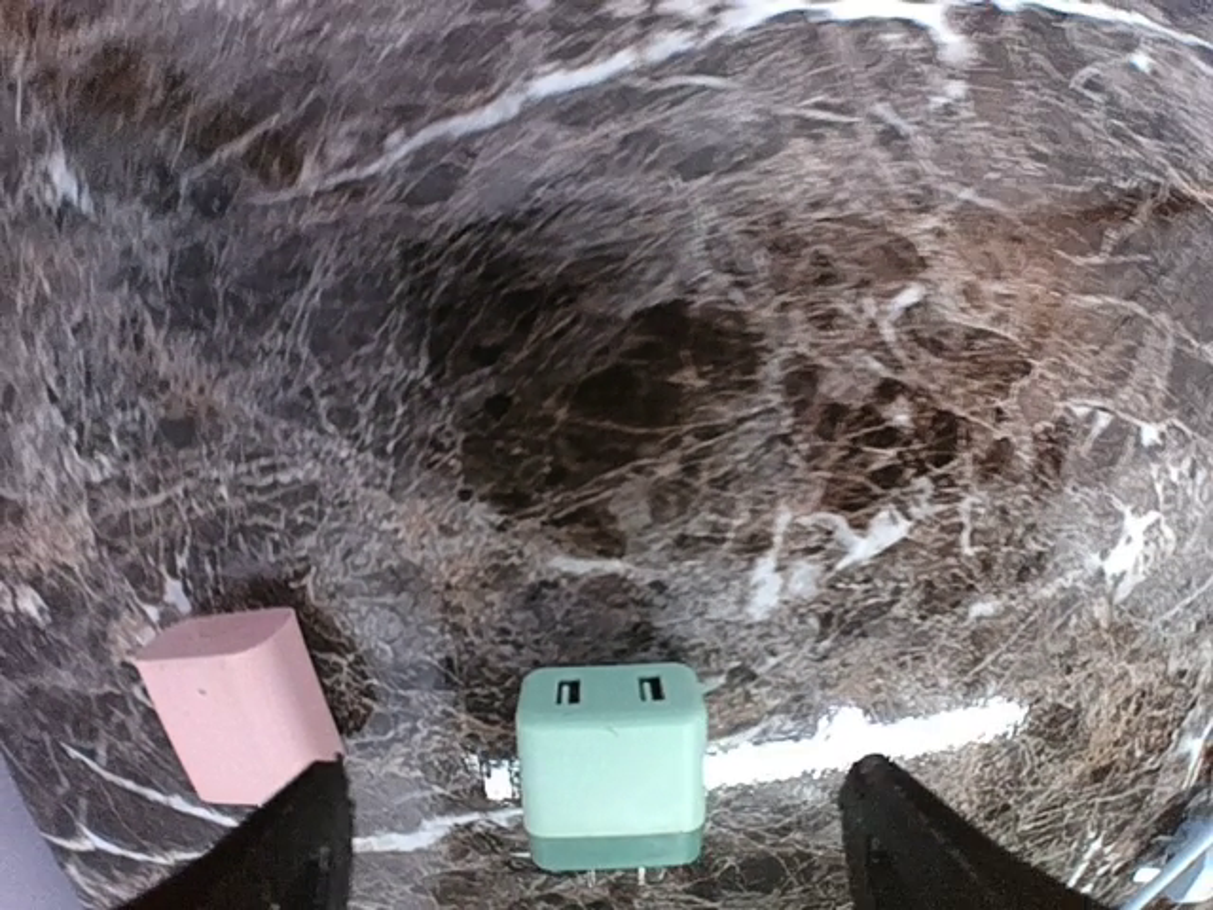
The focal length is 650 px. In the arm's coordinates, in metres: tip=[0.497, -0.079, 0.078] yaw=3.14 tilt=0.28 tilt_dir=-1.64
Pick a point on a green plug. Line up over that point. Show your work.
Green plug: pixel (613, 738)
Spot straight below the gripper: (600, 691)
Offset right in the picture ≈ 0.002 m
Offset up in the picture ≈ -0.007 m
Picture right, in the arm's axes = (cos(yaw), sin(yaw)) = (cos(3.14), sin(3.14)) = (-1.000, 0.002)
Picture up, in the arm's axes = (-sin(yaw), cos(yaw)) = (-0.002, -1.000)
Move = offset right × picture right + offset up × picture up = 0.002 × (-1.000, 0.002) + (-0.007) × (-0.002, -1.000) = (-0.002, 0.007) m
Target = tip + move = (0.497, -0.079) + (-0.002, 0.007) = (0.495, -0.072) m
Distance to move = √((-0.002)² + 0.007²) = 0.007 m
Lined up before the move (within 0.02 m)? 0.007 < 0.02, so yes
